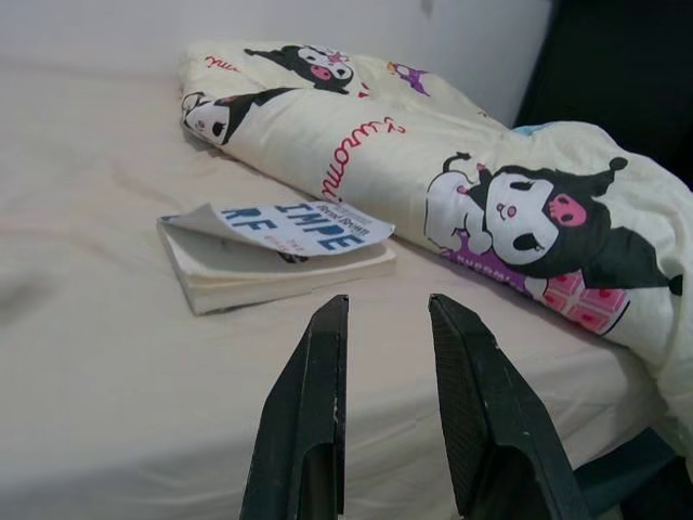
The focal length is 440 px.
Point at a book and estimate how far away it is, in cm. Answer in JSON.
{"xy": [224, 271], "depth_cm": 37.4}
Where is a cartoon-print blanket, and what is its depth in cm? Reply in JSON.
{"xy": [576, 221], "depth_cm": 41.4}
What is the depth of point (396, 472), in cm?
34.3
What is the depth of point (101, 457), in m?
0.25
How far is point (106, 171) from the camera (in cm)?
52.5
